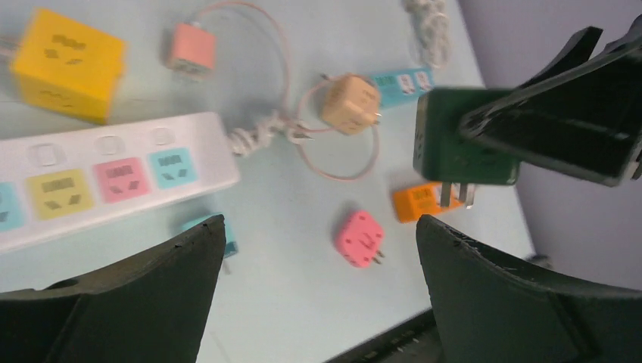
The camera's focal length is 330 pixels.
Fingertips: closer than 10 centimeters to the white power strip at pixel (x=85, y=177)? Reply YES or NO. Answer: NO
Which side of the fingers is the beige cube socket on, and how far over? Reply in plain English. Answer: Probably 4.0 centimeters to the right.
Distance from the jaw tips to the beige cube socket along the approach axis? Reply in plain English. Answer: Around 26.7 centimeters to go.
